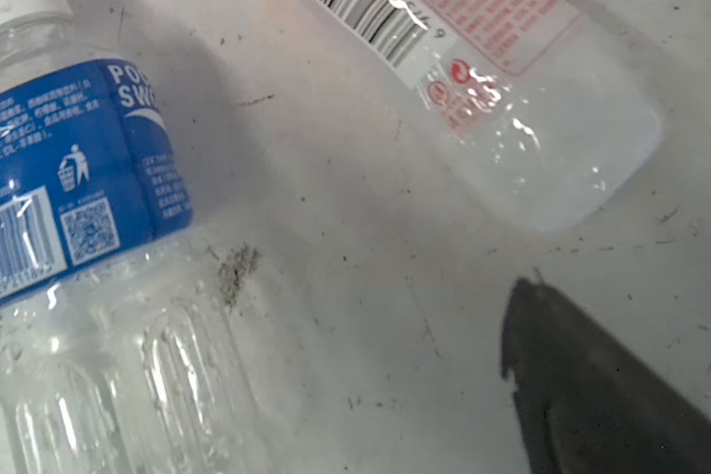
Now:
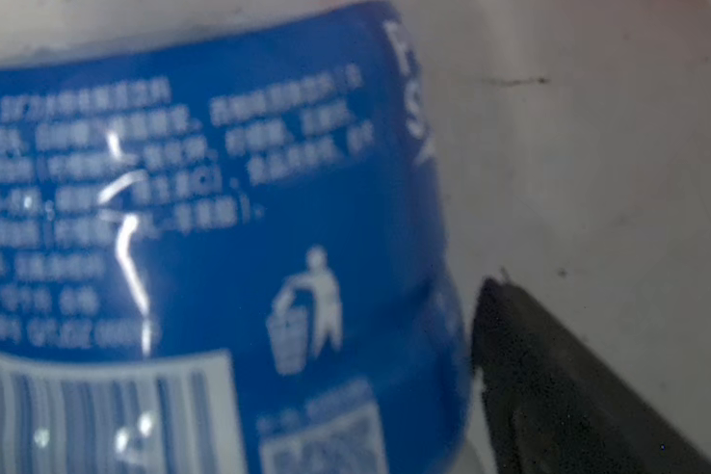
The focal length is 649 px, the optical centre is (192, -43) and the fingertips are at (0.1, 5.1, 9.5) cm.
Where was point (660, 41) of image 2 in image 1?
[327, 59]
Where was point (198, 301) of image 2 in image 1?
[31, 171]
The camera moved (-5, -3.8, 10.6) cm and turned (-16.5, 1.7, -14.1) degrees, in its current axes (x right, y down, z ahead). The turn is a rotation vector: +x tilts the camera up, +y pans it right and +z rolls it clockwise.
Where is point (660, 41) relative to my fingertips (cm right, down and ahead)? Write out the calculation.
Match in image 1: (327, 59)
Lens distortion: small
Corrected for the turn = (327, 59) rotated by (16.5, -1.7, 14.1) degrees = (300, -100)
Disparity in x = 300 - 660 = -360 px
Pixels from centre = 300 - 192 = 108 px
Depth = (focal length × move right - pixels from centre × move ahead) / disparity = (649 × (-5) - 108 × 10.6) / (-360) = (-3245 - 1144.8) / (-360) = -4389.8 / (-360) = 12.2 cm
Right of the camera = (x - centre x) × depth / focal length = (660 - 192) × 12.2 / 649 = 8.8 cm
Down from the camera = (y - centre y) × depth / focal length = (41 - (-43)) × 12.2 / 649 = 1.6 cm
Offset = (right, down, depth) - fingertips = (8.8, 1.6, 12.2) - (0.1, 5.1, 9.5) = (8.7, -3.5, 2.7) cm
Would the fingertips close on that exact spot? no
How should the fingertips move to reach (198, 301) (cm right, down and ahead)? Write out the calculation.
Match in image 1: (31, 171)
Lens distortion: small
Corrected for the turn = (31, 171) rotated by (16.5, -1.7, 14.1) degrees = (-6, -66)
Disparity in y = -66 - 301 = -367 px
Pixels from centre = -66 - (-43) = -23 px
Depth = (focal length × move down - pixels from centre × move ahead) / disparity = (649 × (-3.8) - (-23) × 10.6) / (-367) = (-2466.2 - (-243.8)) / (-367) = -2222.4 / (-367) = 6.1 cm
Right of the camera ≈ 0.1 cm
Down from the camera ≈ 3.0 cm
Offset = (right, down, depth) - fingertips = (0.1, 3.0, 6.1) - (0.1, 5.1, 9.5) = (0.0, -2.1, -3.4) cm
Would the fingertips close on that exact spot? no
